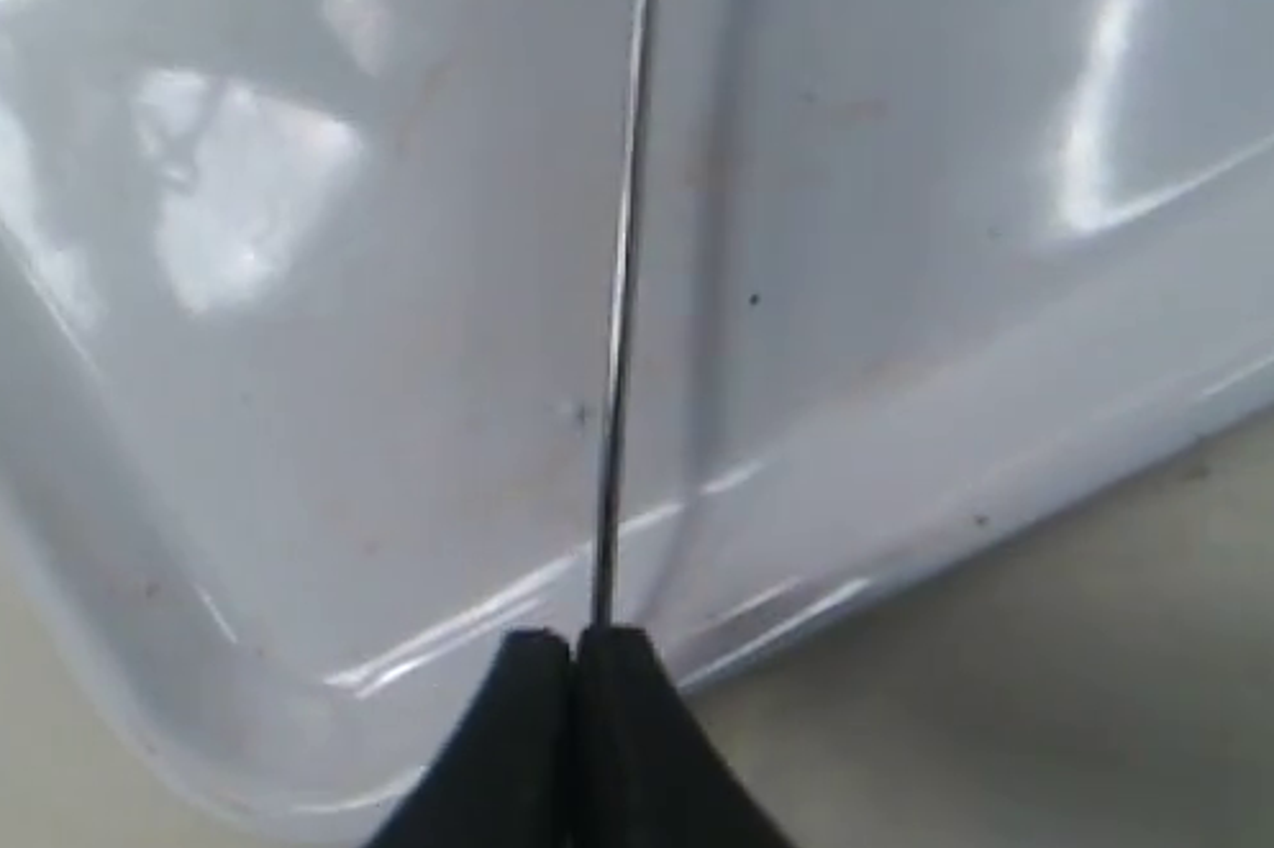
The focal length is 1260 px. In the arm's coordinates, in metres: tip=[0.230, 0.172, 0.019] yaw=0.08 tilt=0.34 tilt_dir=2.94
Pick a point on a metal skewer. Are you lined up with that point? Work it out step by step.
Metal skewer: pixel (639, 93)
Spot straight below the gripper: (641, 617)
Error right in the image ~ -0.004 m
Error up in the image ~ 0.058 m
Image right, in the arm's axes = (cos(yaw), sin(yaw)) = (cos(0.08), sin(0.08)) = (0.997, 0.080)
Image up, in the arm's axes = (-sin(yaw), cos(yaw)) = (-0.080, 0.997)
Move = error right * image right + error up * image up = -0.004 * (0.997, 0.080) + 0.058 * (-0.080, 0.997) = (-0.009, 0.058) m
Goal = tip + move = (0.230, 0.172) + (-0.009, 0.058) = (0.221, 0.230) m
Distance to move = sqrt((-0.009)**2 + 0.058**2) = 0.059 m
Lined up (within 0.02 m)? 0.059 >= 0.02, so no
